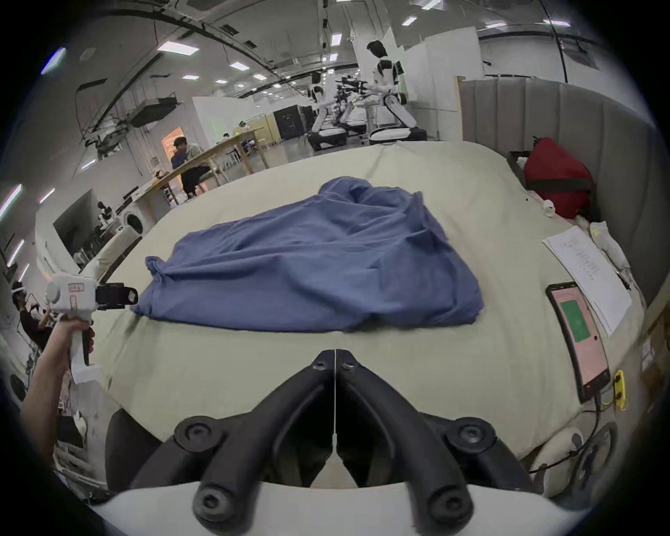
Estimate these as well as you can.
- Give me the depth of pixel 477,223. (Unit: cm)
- Roughly 28.8 centimeters.
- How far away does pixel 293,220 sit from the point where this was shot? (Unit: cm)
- About 37.4 centimeters from the camera.
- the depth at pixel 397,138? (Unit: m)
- 1.896 meters, roughly.
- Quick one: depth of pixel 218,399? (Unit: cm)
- Estimated at 17.0 centimeters.
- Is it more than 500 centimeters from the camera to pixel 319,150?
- no
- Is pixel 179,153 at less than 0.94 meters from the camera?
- no
